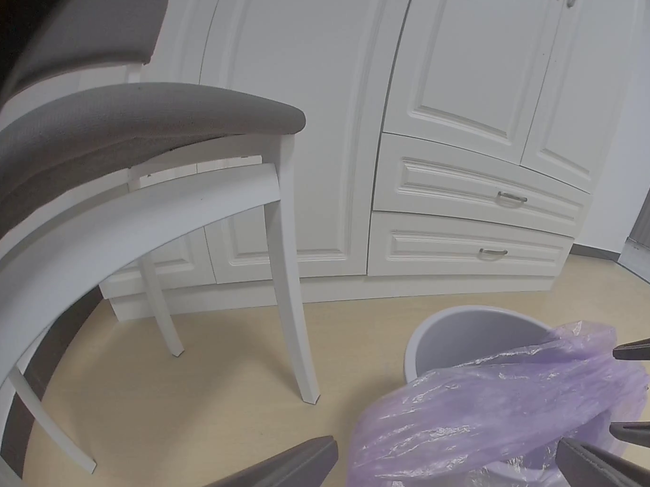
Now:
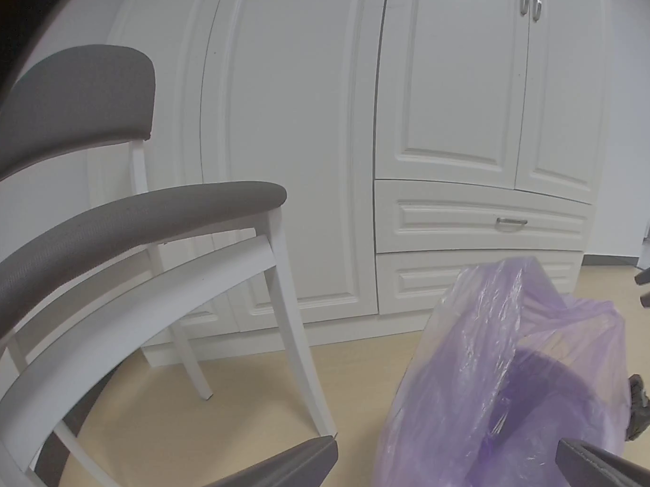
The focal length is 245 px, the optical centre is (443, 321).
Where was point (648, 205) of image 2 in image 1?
[638, 205]
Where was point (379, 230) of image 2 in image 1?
[378, 186]
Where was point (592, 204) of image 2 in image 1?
[590, 194]
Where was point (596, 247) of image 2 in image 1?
[586, 237]
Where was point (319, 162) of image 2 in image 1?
[325, 107]
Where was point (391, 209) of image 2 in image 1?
[395, 166]
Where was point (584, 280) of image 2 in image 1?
[569, 267]
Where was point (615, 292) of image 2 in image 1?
[595, 284]
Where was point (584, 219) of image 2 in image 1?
[581, 207]
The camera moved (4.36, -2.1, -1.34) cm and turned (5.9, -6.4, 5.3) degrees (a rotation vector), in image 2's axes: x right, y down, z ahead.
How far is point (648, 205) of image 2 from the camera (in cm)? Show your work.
Match in image 1: (638, 205)
Lens distortion: too large to triangulate
Depth ≈ 167.3 cm
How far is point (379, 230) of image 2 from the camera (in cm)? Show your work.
Match in image 1: (378, 186)
Lens distortion: too large to triangulate
Depth ≈ 57.3 cm
